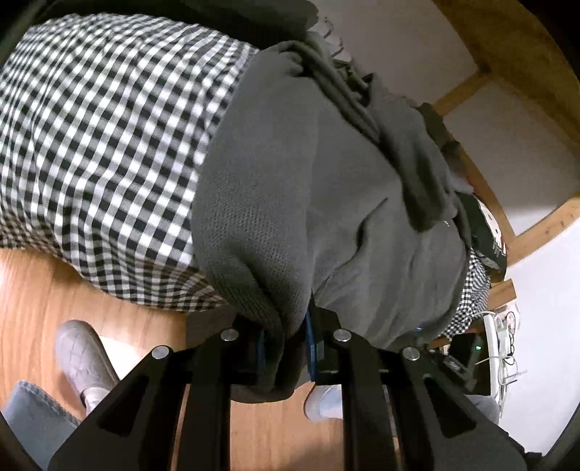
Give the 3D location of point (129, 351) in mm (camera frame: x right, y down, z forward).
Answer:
(-367, 258, 386)

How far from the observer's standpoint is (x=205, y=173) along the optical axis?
119 millimetres

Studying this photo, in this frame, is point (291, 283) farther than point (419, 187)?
No

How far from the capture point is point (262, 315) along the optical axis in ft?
0.298

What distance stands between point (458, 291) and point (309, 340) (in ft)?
1.489

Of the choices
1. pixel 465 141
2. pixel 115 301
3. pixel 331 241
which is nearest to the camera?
pixel 331 241

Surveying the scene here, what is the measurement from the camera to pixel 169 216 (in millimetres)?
132

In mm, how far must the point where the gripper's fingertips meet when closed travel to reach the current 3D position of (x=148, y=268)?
99

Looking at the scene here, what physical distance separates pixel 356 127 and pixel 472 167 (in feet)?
3.895

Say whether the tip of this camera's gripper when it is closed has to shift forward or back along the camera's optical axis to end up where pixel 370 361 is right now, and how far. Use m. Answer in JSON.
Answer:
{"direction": "back", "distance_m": 0.066}

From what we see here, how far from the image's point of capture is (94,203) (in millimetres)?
103

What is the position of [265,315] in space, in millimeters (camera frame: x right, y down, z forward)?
(-9, 31, 91)

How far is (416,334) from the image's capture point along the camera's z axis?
317 millimetres

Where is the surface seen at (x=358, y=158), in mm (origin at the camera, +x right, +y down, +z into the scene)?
(70, -80, 201)

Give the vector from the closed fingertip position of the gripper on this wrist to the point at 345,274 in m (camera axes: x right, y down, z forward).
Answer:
(0.052, -0.006, 0.061)

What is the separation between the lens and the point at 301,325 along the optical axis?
9.9cm

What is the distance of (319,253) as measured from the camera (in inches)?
6.87

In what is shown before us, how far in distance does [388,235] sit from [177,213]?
0.669 ft

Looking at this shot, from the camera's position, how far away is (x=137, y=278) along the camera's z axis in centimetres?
15.2

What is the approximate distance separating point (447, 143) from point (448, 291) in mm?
822

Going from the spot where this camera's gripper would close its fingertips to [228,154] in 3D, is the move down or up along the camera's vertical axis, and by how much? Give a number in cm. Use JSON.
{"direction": "up", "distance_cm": 8.6}

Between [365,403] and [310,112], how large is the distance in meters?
0.189

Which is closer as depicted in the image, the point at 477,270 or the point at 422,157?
the point at 422,157

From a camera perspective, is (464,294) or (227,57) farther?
(464,294)

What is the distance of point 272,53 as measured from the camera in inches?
5.89

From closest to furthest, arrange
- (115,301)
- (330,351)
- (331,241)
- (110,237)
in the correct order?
(330,351), (110,237), (331,241), (115,301)

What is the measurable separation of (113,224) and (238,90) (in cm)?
12.4
